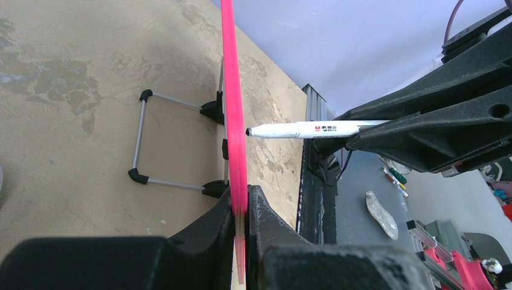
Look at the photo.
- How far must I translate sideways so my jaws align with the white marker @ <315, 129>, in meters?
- Right 0.040 meters
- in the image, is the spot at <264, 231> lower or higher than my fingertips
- Lower
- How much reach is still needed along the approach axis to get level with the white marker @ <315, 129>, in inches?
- 1.1 inches
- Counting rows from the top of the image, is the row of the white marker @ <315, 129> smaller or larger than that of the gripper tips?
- Smaller
